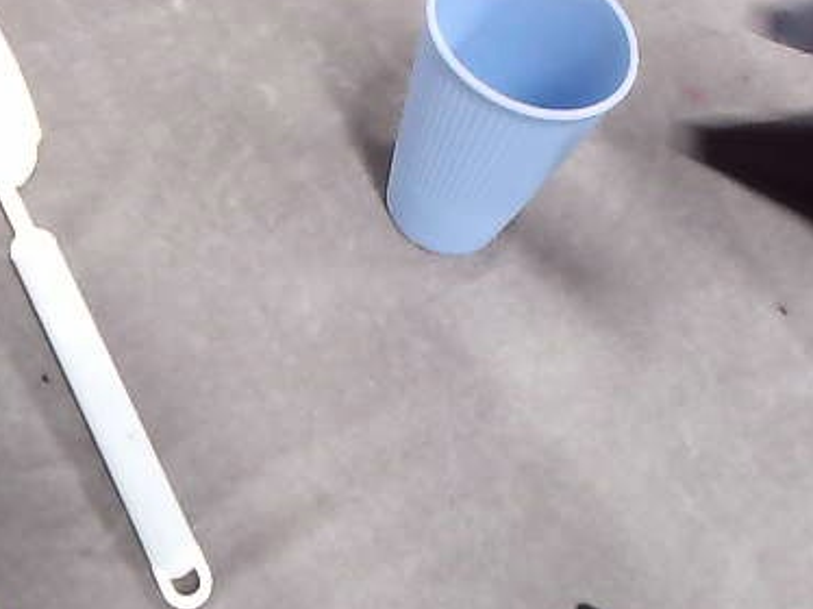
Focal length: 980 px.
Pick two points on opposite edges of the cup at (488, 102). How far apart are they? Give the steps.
Physical span ≈ 7.0 cm
Edges: (410, 85), (592, 125)
Span in the image = √((592 − 410)² + (125 − 85)²) = 186 px
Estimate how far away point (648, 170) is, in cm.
49.6
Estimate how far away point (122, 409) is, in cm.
38.0
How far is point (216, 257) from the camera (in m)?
0.433
